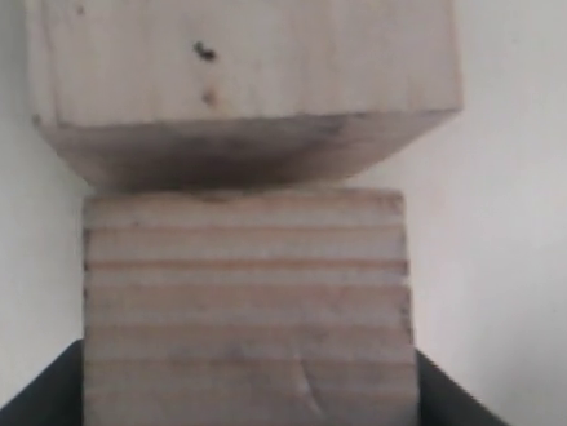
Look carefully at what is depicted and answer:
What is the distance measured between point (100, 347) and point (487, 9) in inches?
4.57

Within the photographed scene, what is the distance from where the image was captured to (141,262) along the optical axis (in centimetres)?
8.5

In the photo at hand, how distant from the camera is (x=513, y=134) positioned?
5.79 inches

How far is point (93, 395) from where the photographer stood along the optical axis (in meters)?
0.082

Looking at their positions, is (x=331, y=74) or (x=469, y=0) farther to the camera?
(x=469, y=0)

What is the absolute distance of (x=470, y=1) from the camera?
149 mm

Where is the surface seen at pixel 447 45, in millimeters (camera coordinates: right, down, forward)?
(21, -21, 82)

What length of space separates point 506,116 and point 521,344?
0.050 metres

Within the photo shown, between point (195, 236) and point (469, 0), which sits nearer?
point (195, 236)

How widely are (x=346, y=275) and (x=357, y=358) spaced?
0.011 meters

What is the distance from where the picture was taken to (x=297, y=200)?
0.291 feet

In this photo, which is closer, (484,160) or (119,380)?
(119,380)

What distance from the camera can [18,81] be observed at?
133 mm

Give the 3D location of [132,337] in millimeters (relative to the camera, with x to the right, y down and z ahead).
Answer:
(-20, 17, 84)

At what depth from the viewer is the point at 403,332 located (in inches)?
3.44

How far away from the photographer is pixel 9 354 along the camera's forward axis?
0.128 meters

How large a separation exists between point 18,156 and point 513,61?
0.365 ft

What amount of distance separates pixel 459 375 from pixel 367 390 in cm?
6.2

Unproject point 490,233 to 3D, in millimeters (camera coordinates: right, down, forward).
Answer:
(45, 4, 144)

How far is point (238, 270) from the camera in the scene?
3.39 inches
